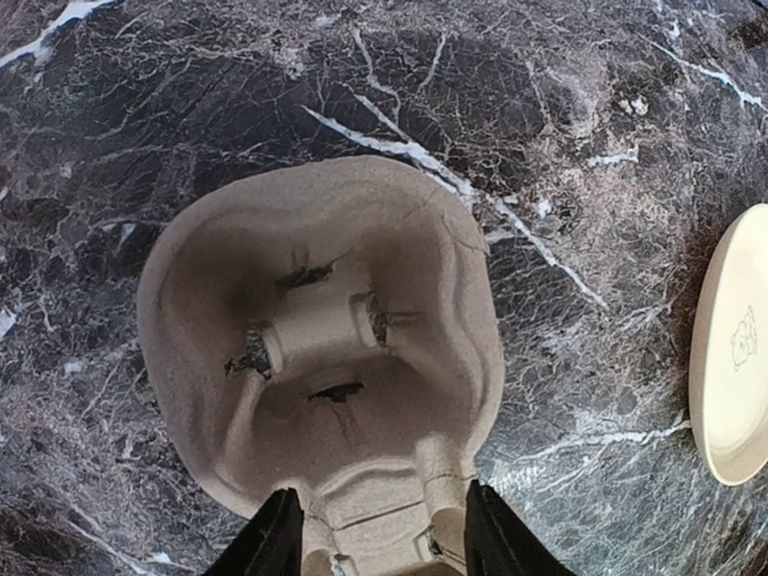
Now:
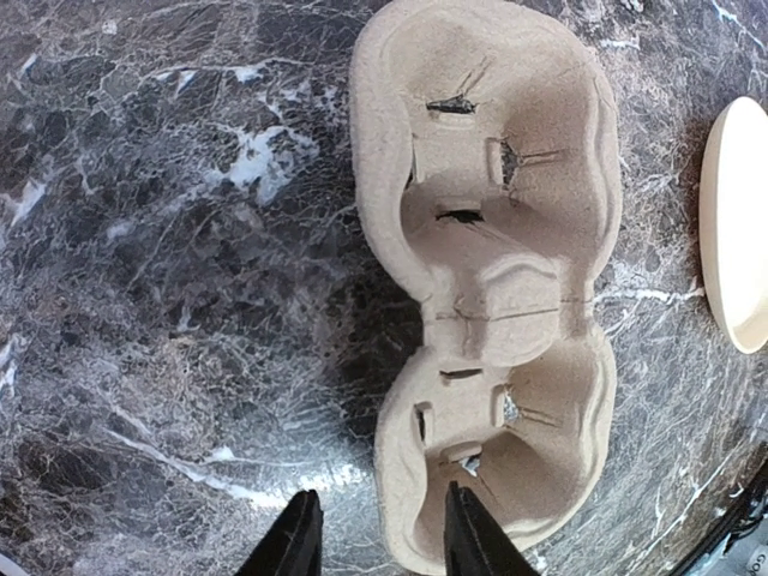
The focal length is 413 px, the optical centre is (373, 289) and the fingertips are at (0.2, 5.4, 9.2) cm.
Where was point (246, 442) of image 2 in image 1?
[180, 552]
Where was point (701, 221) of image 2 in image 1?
[692, 352]
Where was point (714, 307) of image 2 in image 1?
[698, 441]
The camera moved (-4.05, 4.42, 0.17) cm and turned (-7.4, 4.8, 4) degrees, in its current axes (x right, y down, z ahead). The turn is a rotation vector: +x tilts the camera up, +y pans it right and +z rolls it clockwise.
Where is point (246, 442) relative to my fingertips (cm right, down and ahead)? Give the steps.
Same point in image 1: (180, 552)
Lens distortion: too large to triangulate
Depth ~ 14.8 cm
Right of the camera ~ -5.0 cm
Down from the camera ~ 5.9 cm
From the fingertips = (right, down, depth) - fingertips = (-5.0, 5.9, 14.8) - (0.2, 5.4, 9.2) = (-5.2, 0.5, 5.6) cm
Between the fingers? no
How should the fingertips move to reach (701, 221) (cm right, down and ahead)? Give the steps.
Same point in image 1: (692, 352)
Lens distortion: too large to triangulate
Depth ~ 20.5 cm
Right of the camera ~ 21.1 cm
Down from the camera ~ -4.4 cm
From the fingertips = (right, down, depth) - fingertips = (21.1, -4.4, 20.5) - (0.2, 5.4, 9.2) = (20.9, -9.8, 11.3) cm
Between the fingers? no
